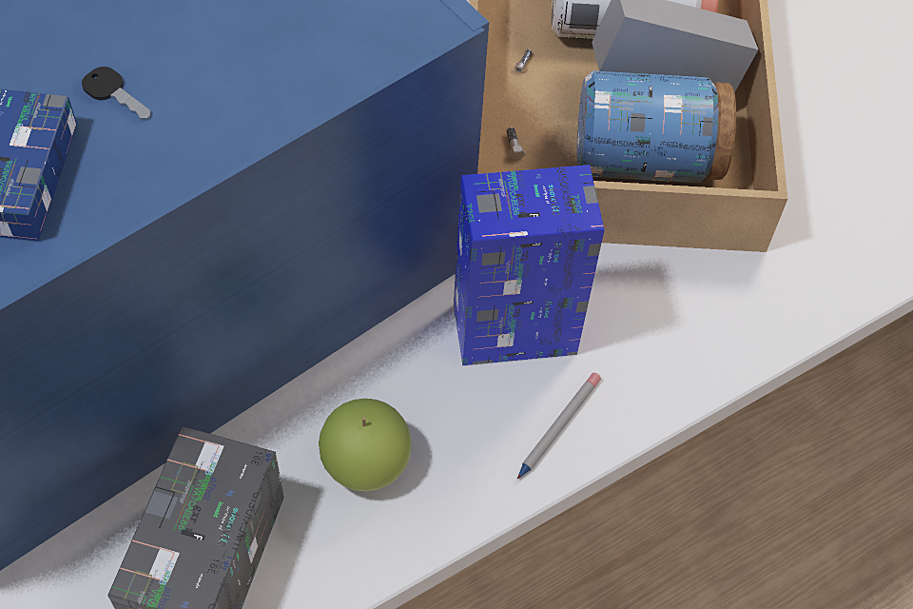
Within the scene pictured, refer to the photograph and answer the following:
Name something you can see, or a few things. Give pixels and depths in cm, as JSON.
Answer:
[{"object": "key", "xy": [112, 88], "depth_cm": 84.7}, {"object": "jar", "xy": [655, 127], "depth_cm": 110.3}]

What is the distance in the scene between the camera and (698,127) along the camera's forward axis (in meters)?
1.103

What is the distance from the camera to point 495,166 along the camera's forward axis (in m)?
1.175

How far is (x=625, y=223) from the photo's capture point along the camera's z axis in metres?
1.115

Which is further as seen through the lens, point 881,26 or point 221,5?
point 881,26

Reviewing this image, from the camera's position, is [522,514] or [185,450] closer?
[185,450]

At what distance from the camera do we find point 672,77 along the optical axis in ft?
3.700

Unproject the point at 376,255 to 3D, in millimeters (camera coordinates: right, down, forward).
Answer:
(-60, -36, 1007)

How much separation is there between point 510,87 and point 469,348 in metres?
0.290

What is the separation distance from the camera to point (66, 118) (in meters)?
0.812

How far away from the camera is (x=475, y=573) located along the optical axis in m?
1.739

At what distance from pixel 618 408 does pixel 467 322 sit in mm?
142

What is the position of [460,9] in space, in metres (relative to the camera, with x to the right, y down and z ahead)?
(0.003, -0.195, 0.896)

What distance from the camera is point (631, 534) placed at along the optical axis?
5.824 feet

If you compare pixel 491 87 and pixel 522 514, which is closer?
pixel 522 514

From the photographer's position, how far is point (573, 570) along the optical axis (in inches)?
68.74

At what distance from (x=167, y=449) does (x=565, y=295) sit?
1.035 feet

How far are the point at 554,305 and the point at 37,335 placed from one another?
0.383 m
